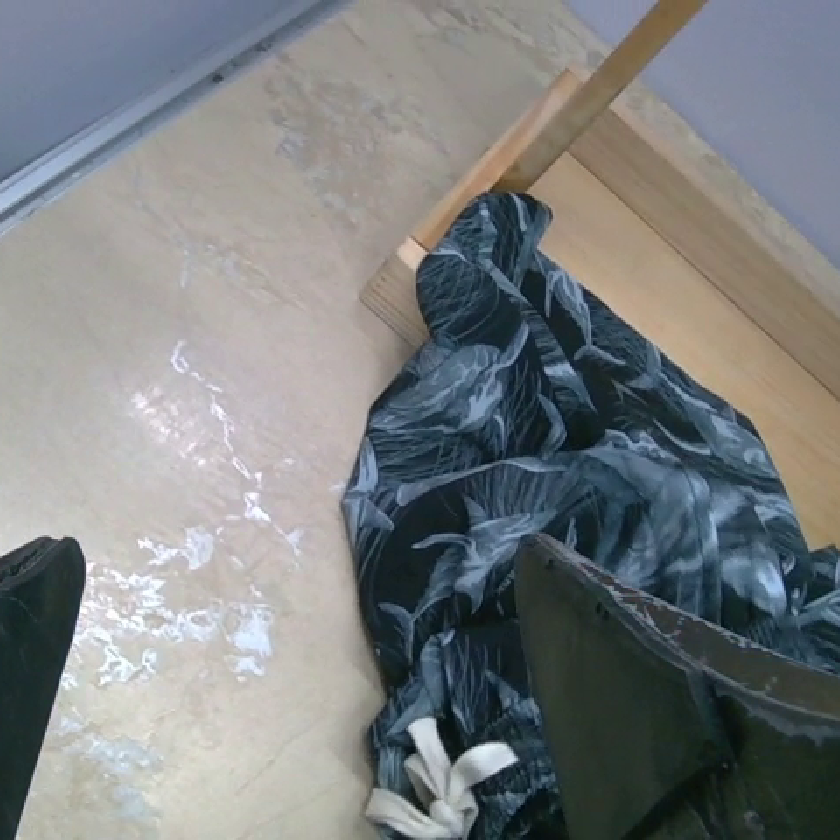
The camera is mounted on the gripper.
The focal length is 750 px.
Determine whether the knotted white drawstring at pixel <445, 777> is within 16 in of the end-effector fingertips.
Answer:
yes
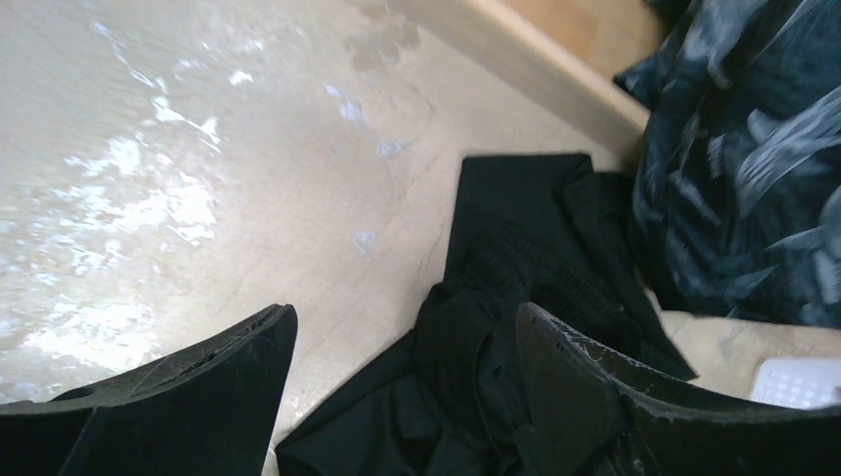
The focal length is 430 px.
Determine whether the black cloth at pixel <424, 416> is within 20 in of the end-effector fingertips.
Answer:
yes
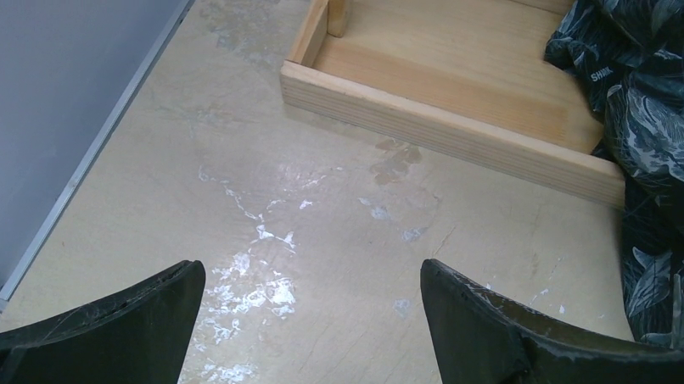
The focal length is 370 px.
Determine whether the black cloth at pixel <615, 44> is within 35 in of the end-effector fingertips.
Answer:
yes
